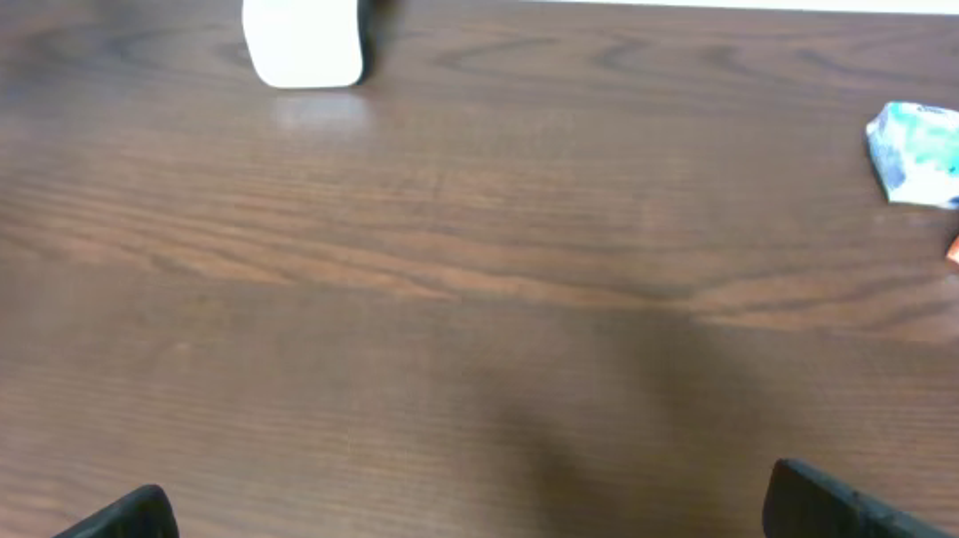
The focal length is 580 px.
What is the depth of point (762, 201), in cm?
39.0
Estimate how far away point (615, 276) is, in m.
0.360
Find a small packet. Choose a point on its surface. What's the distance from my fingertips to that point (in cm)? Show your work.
Where the fingertips would meet: pixel (455, 528), depth: about 9.5 cm
Small packet: pixel (929, 160), depth: about 36.3 cm
Forward = object depth - fingertip depth = 36.3 - 9.5 = 26.8 cm
Right of the fingertips: about 30.1 cm
Down from the fingertips: about -13.4 cm
Straight-line distance = sqrt(forward^2 + right^2 + down^2) = sqrt(26.8^2 + 30.1^2 + (-13.4)^2) = 42.5 cm
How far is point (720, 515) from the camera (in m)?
0.276
